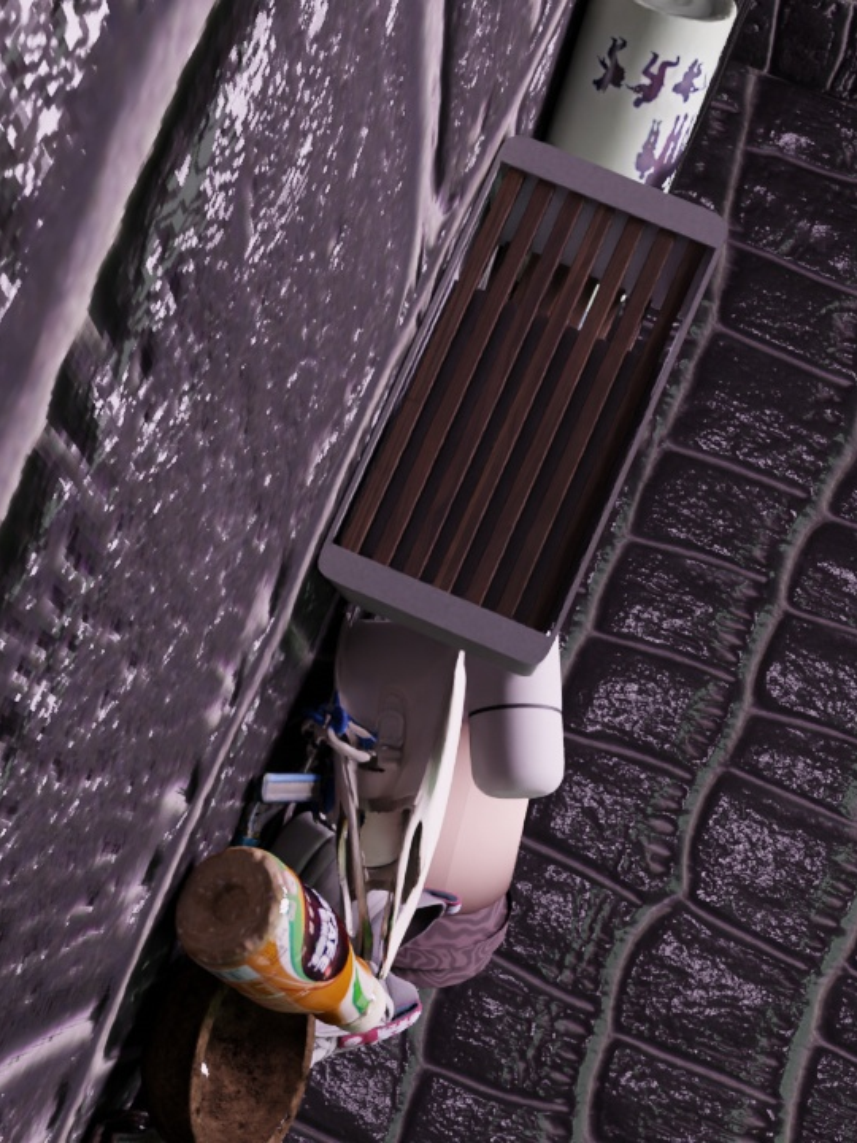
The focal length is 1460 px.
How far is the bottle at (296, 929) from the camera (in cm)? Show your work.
Edges: (195, 867), (377, 1026)
Real size ≈ 12.1 cm
Size in the image = √((377 - 195)² + (1026 - 867)²) = 242 px
Depth = focal length × real size / size in the image = 1460 × 12.1 / 242 = 73.0 cm
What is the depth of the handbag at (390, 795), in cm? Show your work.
Edges: (413, 631), (374, 969)
Real size ≈ 20.0 cm
Size in the image = √((413 - 374)² + (969 - 631)²) = 340 px
Depth = focal length × real size / size in the image = 1460 × 20.0 / 340 = 85.9 cm
